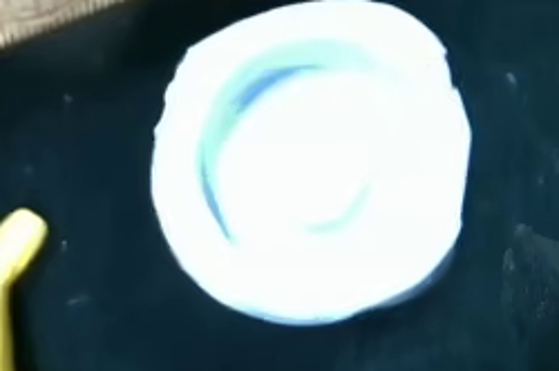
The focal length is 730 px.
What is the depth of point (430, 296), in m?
0.256
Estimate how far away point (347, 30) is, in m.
0.220
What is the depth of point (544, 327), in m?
0.109
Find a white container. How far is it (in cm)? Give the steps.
Position in the image: (314, 128)
Edges: (310, 3), (310, 322)
Apparent span = 322 − 3 = 319 px
Physical span ≈ 9.9 cm
Distance from the camera = focal length × physical span ÷ apparent span = 730 × 9.9 ÷ 319 = 22.7 cm
